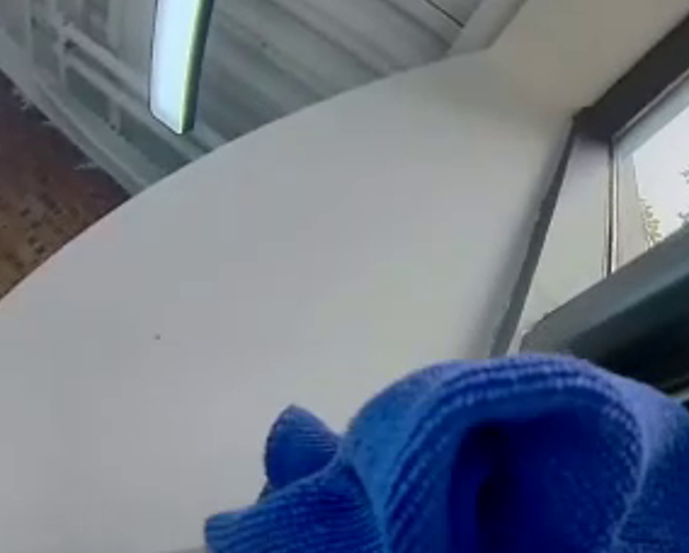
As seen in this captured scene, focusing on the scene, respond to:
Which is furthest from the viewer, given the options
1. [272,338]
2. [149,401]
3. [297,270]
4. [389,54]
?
[389,54]

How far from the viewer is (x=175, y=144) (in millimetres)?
1718

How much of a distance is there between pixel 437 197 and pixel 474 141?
0.17 metres

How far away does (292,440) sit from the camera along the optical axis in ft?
0.36

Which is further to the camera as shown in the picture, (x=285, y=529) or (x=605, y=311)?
(x=605, y=311)

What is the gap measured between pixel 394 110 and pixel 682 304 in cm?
40.2

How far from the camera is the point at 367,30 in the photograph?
3.995 ft

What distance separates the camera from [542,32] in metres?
0.72

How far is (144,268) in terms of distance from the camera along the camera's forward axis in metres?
0.23

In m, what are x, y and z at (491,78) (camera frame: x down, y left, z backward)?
(-0.407, -0.271, -0.664)

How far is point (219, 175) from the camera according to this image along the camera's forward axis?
288mm

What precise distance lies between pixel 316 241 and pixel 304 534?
235mm

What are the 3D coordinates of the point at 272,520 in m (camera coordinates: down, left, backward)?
(0.049, 0.017, -0.067)

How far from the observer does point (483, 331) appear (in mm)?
284

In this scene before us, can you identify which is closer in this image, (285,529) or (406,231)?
(285,529)

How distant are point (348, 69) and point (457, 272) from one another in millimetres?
1299

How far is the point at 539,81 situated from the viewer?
2.587ft

